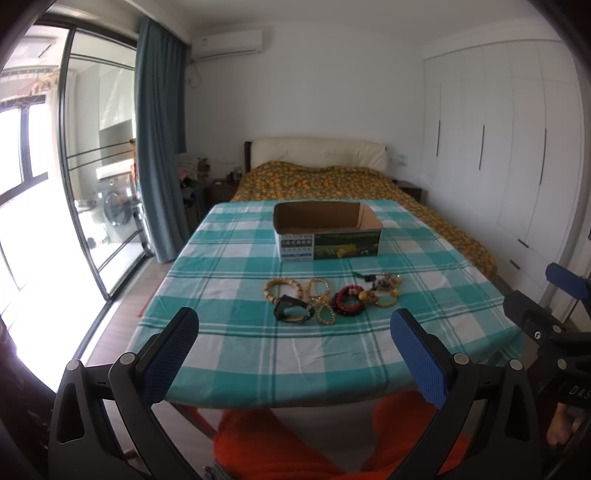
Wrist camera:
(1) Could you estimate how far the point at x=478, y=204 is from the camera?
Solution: 5.7 feet
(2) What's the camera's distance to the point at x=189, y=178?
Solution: 7.4 feet
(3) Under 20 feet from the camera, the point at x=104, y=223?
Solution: yes
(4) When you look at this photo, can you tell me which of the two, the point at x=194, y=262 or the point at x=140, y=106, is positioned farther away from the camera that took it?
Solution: the point at x=140, y=106
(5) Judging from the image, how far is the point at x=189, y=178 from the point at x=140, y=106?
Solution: 3.4 feet
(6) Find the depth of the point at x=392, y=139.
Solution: 8.4 feet
